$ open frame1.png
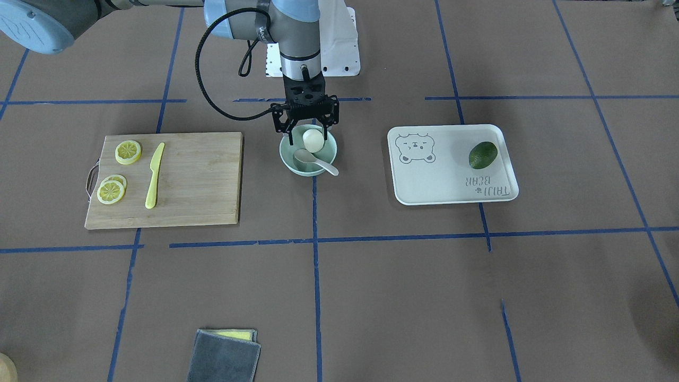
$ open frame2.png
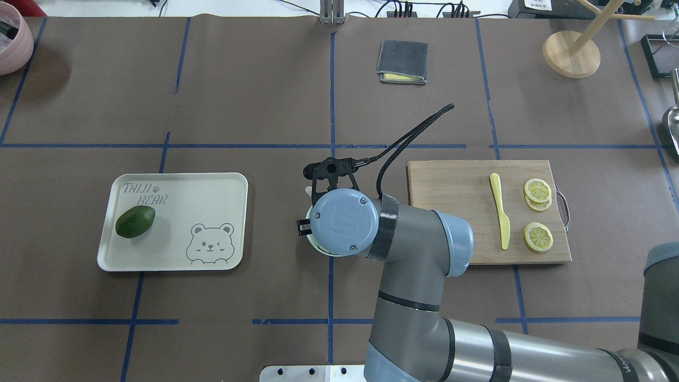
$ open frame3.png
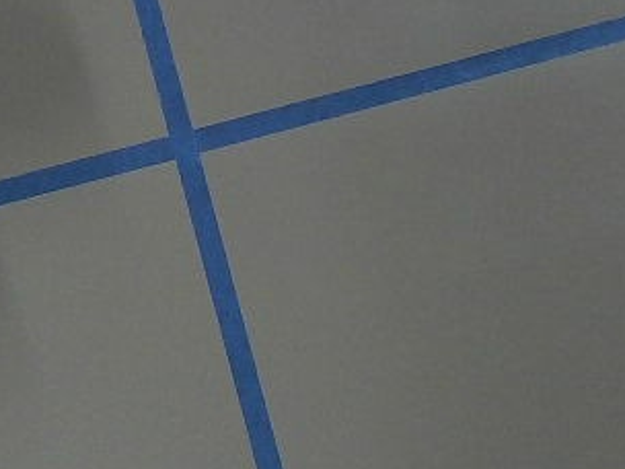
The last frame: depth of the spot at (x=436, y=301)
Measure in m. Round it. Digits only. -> 0.40
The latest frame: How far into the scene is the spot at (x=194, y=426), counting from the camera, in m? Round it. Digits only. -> 0.39
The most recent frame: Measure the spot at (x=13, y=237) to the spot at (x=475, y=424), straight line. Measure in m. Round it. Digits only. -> 0.21
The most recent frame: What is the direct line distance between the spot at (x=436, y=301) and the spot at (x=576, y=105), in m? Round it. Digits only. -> 0.10
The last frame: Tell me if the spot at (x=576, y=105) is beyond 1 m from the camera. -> No.
